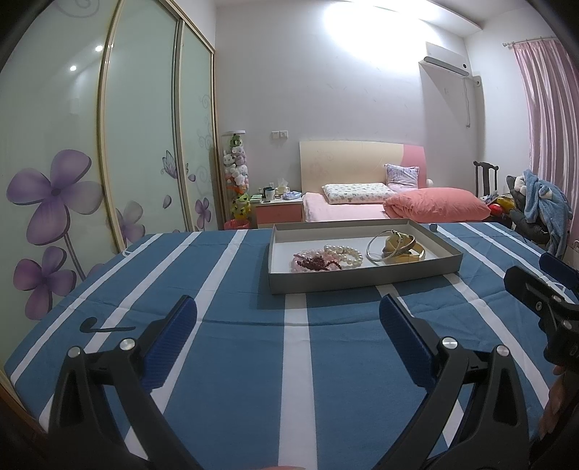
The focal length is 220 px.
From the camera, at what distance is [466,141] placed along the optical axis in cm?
206.7

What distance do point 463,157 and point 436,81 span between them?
1071 mm

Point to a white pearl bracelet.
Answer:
[345,253]

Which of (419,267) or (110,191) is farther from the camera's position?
(110,191)

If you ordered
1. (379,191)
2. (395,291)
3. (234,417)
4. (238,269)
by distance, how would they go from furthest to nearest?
(379,191) > (238,269) > (395,291) > (234,417)

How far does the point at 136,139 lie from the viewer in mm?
917

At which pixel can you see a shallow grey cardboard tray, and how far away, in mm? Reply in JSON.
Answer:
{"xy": [362, 280], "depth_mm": 296}

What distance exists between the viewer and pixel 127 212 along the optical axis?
0.891 m

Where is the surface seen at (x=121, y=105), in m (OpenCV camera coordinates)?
(-0.840, -0.649, 0.722)

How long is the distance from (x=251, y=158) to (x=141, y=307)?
2.204m

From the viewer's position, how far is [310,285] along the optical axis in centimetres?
29.7

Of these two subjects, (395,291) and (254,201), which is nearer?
(395,291)

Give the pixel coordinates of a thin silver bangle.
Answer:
(376,250)

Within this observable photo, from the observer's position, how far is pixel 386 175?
2213 millimetres

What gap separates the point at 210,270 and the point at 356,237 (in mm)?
312

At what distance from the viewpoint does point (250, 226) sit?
223.8 cm

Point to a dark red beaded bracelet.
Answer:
[318,264]

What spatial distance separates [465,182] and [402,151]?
114.4 centimetres

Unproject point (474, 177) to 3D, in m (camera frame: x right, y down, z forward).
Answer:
(2.584, -0.810, 2.220)

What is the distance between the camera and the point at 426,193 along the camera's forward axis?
50.26 inches

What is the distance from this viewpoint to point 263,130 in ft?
7.065
